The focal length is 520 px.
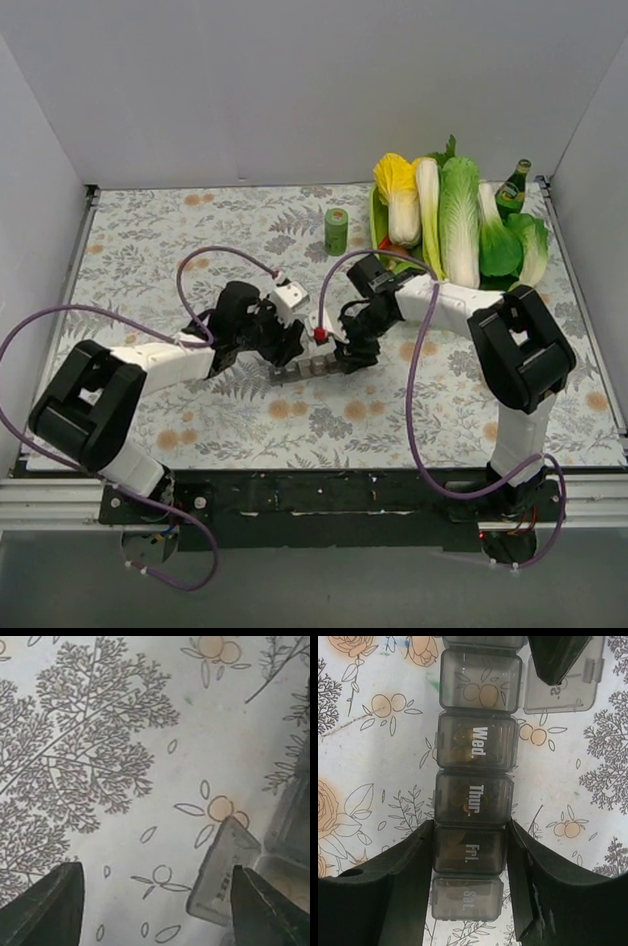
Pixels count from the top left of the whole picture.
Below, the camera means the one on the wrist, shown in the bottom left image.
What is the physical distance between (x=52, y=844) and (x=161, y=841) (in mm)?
38

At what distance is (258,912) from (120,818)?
0.085 metres

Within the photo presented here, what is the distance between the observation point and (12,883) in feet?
0.590

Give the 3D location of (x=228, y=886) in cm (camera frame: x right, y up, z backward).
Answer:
(2.6, -3.4, -18.2)

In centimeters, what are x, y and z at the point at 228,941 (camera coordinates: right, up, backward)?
(2.5, -5.1, -17.5)

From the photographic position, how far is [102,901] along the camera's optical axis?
7.13 inches

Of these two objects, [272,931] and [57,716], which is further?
[57,716]

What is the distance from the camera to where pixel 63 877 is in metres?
0.131

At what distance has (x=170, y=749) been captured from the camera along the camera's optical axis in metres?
0.189

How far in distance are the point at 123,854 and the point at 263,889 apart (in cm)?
7.4

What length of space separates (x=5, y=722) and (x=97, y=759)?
35mm

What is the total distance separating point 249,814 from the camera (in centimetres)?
18.9

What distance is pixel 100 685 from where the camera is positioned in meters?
0.190

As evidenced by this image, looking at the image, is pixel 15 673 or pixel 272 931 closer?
pixel 272 931

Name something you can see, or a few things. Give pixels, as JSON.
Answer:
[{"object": "open lid", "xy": [221, 874]}]

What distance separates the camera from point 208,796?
188mm

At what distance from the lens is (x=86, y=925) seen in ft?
0.590
